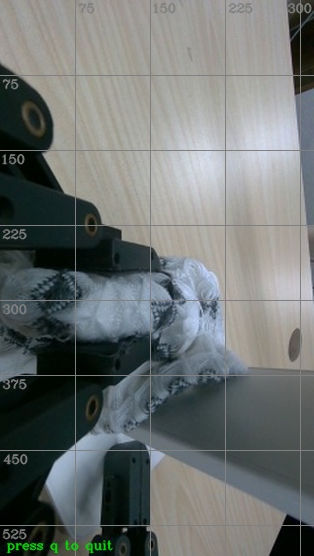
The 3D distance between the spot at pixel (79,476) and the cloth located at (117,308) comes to 13.9 centimeters.
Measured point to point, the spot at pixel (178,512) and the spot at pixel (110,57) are 36.0 centimeters apart.
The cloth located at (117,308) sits 8.1 centimeters from the camera.
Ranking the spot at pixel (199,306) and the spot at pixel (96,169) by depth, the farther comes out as the spot at pixel (96,169).
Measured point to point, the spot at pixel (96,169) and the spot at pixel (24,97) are 12.7 centimeters apart.
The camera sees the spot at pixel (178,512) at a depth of 25.3 centimeters.
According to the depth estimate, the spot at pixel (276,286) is 36.2 centimeters from the camera.
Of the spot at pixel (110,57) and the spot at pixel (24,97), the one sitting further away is the spot at pixel (110,57).
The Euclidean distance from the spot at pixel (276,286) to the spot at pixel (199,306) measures 28.5 centimeters.
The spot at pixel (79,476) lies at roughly 16.3 centimeters from the camera.
